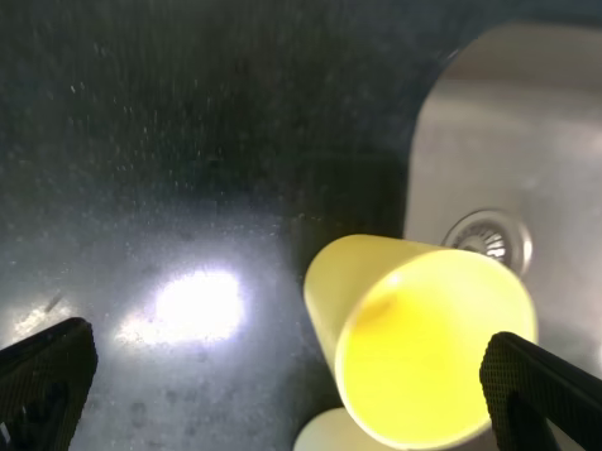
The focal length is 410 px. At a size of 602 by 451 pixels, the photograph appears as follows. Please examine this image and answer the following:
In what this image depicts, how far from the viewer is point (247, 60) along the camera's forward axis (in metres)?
0.19

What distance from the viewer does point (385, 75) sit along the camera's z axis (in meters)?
0.21

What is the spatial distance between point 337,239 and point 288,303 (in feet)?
0.14

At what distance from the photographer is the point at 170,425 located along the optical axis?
0.20 metres

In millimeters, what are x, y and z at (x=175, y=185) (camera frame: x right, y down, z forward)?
(-59, -19, 187)

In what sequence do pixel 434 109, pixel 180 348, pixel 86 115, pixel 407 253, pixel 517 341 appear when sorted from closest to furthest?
pixel 517 341, pixel 407 253, pixel 86 115, pixel 180 348, pixel 434 109

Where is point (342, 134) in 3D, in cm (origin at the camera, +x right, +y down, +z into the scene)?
(2.0, -4.6, 21.1)

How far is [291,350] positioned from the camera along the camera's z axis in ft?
0.73

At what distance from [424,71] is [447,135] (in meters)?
0.04

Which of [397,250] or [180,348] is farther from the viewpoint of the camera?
[180,348]

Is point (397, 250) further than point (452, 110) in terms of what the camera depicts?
No

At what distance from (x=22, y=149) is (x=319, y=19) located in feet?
0.48

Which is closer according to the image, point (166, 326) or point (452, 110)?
point (166, 326)

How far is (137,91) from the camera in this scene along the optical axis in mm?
177

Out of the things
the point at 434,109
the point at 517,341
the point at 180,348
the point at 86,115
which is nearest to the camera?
the point at 517,341

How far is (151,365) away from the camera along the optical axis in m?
0.20

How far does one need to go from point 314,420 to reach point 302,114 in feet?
0.55

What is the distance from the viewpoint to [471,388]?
16.1 centimetres

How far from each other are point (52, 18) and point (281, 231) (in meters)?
0.14

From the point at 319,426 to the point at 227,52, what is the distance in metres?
0.20

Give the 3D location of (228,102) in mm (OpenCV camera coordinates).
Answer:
(-34, -58, 191)

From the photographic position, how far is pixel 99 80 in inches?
6.75

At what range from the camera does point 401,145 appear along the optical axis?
0.22 meters
